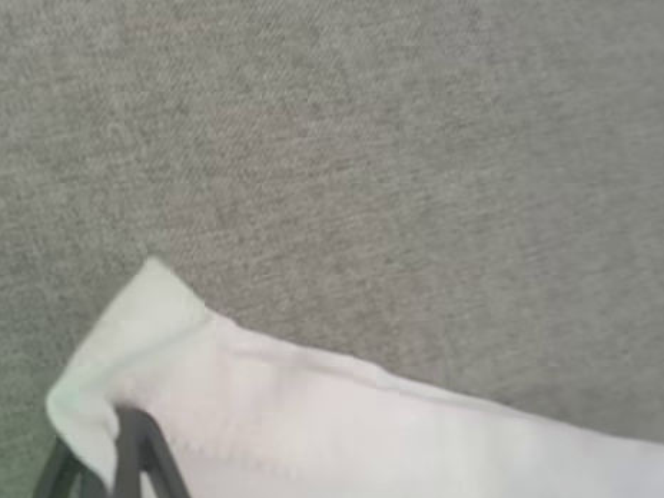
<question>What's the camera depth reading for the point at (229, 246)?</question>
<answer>123 mm.</answer>
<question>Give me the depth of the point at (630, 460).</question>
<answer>146 mm.</answer>
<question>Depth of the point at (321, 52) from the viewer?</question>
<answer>141 mm.</answer>
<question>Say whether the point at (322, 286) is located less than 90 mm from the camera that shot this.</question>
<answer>No.</answer>
